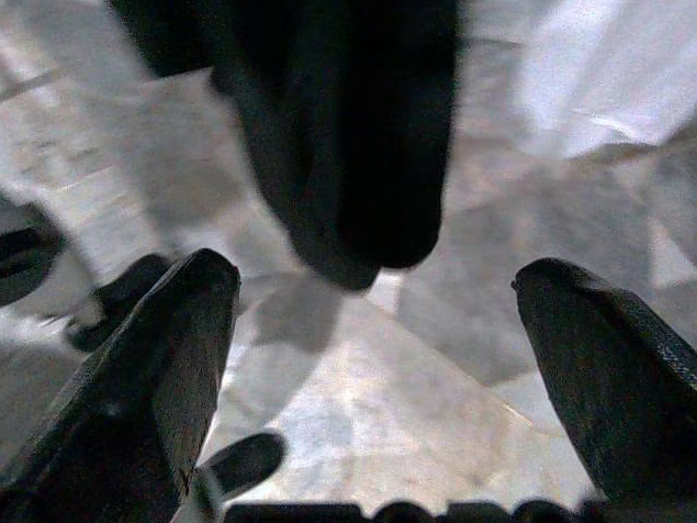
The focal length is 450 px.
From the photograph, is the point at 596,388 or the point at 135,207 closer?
the point at 596,388

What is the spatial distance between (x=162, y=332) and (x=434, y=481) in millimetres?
695

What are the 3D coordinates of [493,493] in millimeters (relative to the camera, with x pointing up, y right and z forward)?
(-347, 217, 668)

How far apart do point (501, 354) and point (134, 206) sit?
0.665 m

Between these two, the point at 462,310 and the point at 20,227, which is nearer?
the point at 20,227

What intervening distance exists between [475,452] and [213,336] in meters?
0.694

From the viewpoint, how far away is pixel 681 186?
0.877 metres

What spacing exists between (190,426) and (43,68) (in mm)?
1035

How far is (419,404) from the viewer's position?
2.296 ft

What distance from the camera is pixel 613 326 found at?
0.233 ft

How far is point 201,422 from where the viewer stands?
0.269 ft

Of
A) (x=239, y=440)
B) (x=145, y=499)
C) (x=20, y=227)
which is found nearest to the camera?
(x=145, y=499)

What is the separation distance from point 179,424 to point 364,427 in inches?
25.81

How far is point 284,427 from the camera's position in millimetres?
671

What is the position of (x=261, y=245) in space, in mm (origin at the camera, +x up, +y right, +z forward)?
(27, -147, 754)

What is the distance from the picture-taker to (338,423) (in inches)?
26.84

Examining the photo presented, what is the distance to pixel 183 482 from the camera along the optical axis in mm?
75

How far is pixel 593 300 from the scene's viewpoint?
0.252ft

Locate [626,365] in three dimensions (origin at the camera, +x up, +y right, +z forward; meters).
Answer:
(-0.016, 0.042, 0.067)

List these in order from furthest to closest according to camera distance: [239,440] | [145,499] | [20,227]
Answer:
[239,440], [20,227], [145,499]

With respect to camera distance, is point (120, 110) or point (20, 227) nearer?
point (20, 227)

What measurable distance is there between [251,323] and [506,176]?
1.777ft

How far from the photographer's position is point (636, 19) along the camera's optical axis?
0.466 meters
